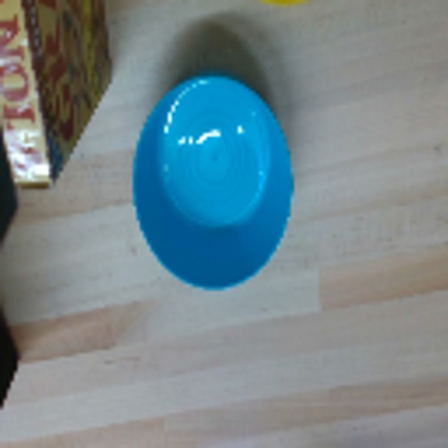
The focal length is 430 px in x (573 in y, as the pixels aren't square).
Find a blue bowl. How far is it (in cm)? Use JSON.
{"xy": [211, 183], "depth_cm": 35.3}
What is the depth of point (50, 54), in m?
0.230
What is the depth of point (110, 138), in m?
0.343
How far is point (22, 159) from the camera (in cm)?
22.5
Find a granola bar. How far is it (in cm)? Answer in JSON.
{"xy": [50, 85], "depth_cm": 22.9}
